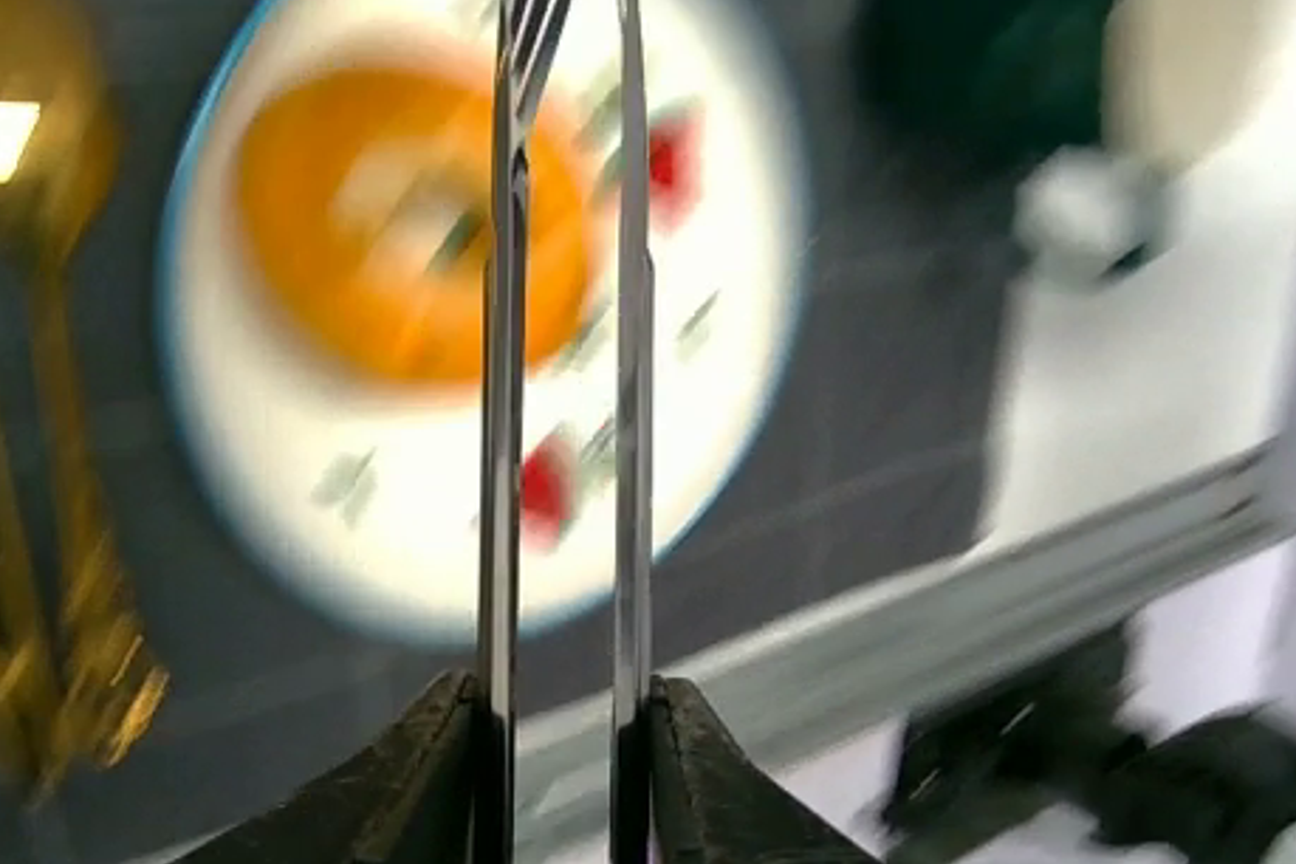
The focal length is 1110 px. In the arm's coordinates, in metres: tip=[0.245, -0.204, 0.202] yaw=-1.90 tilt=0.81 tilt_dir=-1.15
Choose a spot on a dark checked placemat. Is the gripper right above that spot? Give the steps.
Dark checked placemat: pixel (856, 492)
Going straight down, the gripper lands at: (156, 438)
Offset right in the picture ≈ 0.269 m
Offset up in the picture ≈ -0.063 m
Picture right, in the arm's axes = (cos(yaw), sin(yaw)) = (cos(-1.90), sin(-1.90)) = (-0.323, -0.946)
Picture up, in the arm's axes = (-sin(yaw), cos(yaw)) = (0.946, -0.323)
Move = offset right × picture right + offset up × picture up = 0.269 × (-0.323, -0.946) + (-0.063) × (0.946, -0.323) = (-0.146, -0.234) m
New position = tip + move = (0.245, -0.204) + (-0.146, -0.234) = (0.099, -0.438) m
Distance to move = √((-0.146)² + (-0.234)²) = 0.276 m
Lined up (within 0.02 m)? 0.276 ≥ 0.02, so no
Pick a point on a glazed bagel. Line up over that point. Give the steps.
Glazed bagel: pixel (365, 156)
Going straight down, the gripper lands at: (156, 438)
Offset right in the picture ≈ 0.043 m
Offset up in the picture ≈ 0.068 m
Picture right, in the arm's axes = (cos(yaw), sin(yaw)) = (cos(-1.90), sin(-1.90)) = (-0.323, -0.946)
Picture up, in the arm's axes = (-sin(yaw), cos(yaw)) = (0.946, -0.323)
Move = offset right × picture right + offset up × picture up = 0.043 × (-0.323, -0.946) + 0.068 × (0.946, -0.323) = (0.050, -0.063) m
New position = tip + move = (0.245, -0.204) + (0.050, -0.063) = (0.295, -0.267) m
Distance to move = √(0.050² + (-0.063)²) = 0.080 m
Lined up before the move (within 0.02 m)? 0.080 ≥ 0.02, so no
